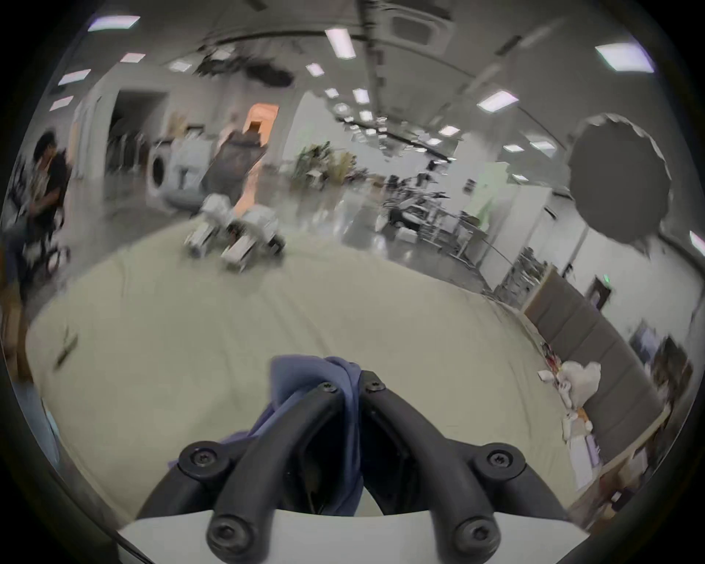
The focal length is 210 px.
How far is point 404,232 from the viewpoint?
337.0 cm

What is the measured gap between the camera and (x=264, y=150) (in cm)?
149.4

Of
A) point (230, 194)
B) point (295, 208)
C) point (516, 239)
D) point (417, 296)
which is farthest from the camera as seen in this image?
point (295, 208)

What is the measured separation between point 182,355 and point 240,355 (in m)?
0.128

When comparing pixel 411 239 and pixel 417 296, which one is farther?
pixel 411 239

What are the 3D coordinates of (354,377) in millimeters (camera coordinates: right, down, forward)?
(1, 48, 98)

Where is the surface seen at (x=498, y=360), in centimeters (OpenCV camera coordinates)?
(53.7, 28.7, 61.5)

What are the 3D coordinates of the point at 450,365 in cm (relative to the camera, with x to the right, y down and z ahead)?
(28.5, 24.3, 53.5)

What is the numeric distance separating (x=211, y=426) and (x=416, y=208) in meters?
4.662

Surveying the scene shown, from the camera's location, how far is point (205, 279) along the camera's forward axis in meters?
0.509

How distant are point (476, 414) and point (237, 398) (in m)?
0.542

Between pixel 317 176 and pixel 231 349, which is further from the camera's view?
pixel 317 176

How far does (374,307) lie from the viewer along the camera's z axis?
671 mm

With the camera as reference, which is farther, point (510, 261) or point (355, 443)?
point (510, 261)

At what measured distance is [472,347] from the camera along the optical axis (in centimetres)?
63.8

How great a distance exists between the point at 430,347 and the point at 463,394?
17.8 centimetres

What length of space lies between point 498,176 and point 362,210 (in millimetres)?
3036

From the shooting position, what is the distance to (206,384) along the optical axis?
29.0 centimetres

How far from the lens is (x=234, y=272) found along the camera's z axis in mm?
583

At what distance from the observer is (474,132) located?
4.160 meters

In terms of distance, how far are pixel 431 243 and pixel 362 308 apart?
12.470ft

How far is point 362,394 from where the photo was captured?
8.1 centimetres

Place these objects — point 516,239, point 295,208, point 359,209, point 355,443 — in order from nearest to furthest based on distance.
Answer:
point 355,443, point 516,239, point 295,208, point 359,209
